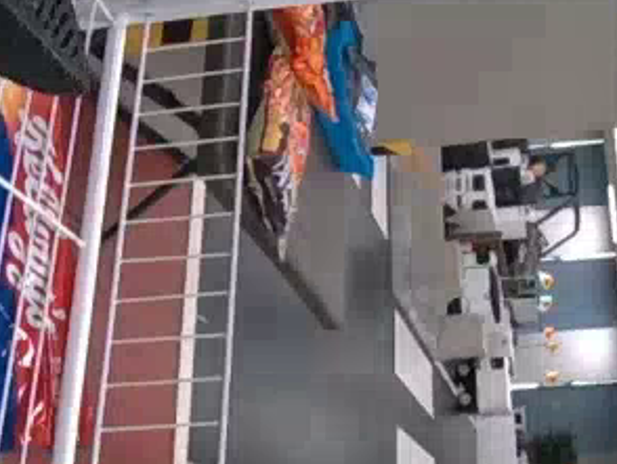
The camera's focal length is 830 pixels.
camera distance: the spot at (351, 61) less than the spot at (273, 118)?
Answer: no
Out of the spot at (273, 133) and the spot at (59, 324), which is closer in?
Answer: spot at (59, 324)
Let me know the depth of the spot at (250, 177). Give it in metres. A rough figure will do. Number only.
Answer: 1.3
